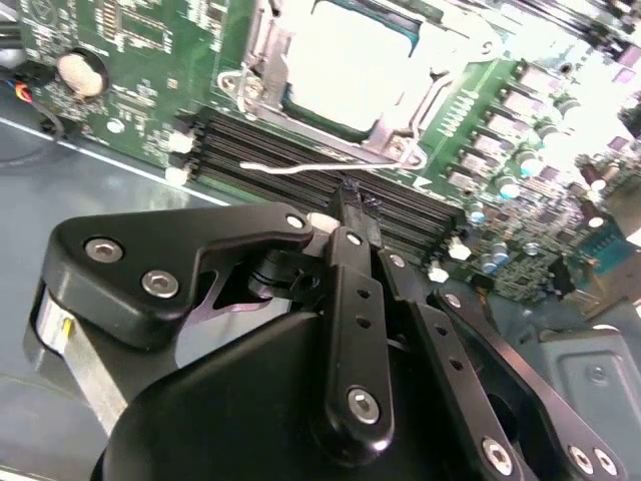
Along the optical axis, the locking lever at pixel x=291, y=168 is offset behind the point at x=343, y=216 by 2.5 inches.
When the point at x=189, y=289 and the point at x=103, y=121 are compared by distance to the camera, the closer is the point at x=189, y=289.
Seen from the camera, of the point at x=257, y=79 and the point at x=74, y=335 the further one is the point at x=257, y=79.
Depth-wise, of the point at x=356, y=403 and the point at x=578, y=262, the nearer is the point at x=356, y=403.
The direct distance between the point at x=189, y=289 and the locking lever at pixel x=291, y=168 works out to 5.4 inches.
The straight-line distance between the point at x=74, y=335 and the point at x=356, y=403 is 2.0 inches.
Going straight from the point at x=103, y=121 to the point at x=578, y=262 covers 10.3 inches.
